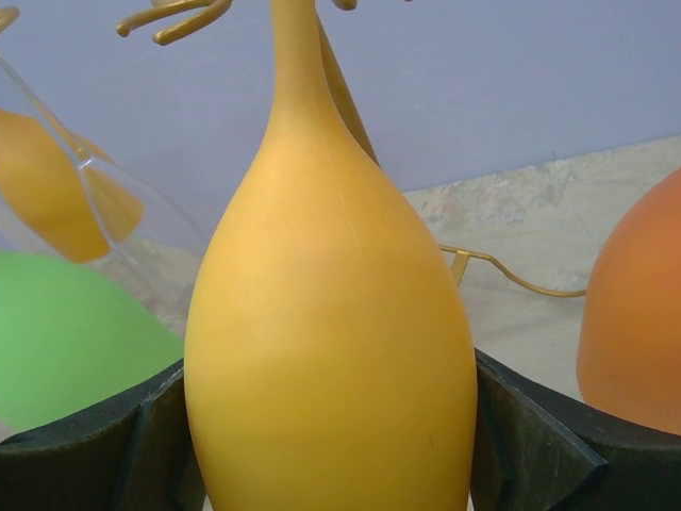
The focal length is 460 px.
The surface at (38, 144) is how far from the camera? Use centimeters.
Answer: 31.0cm
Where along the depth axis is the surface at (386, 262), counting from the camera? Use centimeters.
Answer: 8.9cm
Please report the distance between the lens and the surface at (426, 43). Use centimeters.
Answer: 43.1cm
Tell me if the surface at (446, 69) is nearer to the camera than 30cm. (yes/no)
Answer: No
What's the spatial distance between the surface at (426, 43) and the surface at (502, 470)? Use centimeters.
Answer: 41.6cm
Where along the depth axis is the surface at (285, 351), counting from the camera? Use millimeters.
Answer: 85mm
